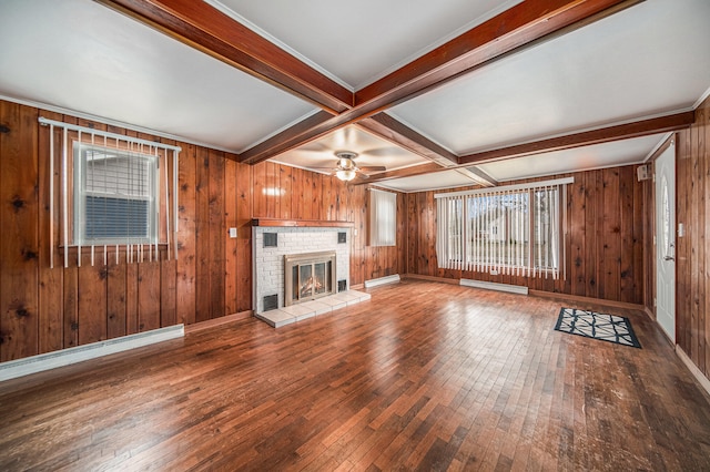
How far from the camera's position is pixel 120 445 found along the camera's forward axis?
1584mm

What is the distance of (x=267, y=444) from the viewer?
1.58 meters

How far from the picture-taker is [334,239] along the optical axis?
5.03 meters

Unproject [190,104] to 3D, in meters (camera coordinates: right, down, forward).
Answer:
(-1.50, -1.19, 2.32)

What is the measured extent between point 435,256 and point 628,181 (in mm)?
3713

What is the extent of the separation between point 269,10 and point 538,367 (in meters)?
3.49

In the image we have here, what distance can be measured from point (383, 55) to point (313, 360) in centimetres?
269

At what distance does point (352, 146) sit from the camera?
11.0 ft

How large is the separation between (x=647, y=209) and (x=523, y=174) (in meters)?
1.79

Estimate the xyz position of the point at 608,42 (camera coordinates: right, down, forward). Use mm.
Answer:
(1499, -1145, 1515)

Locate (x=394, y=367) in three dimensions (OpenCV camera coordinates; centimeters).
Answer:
(38, 127, 247)

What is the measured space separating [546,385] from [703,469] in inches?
32.4

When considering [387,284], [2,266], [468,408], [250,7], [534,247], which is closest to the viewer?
[250,7]

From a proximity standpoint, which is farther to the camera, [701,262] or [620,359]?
[620,359]

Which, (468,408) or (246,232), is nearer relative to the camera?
(468,408)

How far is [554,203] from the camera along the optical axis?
4.84 metres

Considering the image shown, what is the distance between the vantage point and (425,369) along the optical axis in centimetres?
243

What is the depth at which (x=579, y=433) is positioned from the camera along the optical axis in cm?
166

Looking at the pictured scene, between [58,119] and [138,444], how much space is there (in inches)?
119

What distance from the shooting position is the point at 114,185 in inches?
109

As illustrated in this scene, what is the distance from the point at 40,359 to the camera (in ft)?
7.97

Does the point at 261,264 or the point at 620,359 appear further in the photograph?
the point at 261,264

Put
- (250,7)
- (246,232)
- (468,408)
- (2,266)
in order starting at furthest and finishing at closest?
(246,232) → (2,266) → (468,408) → (250,7)
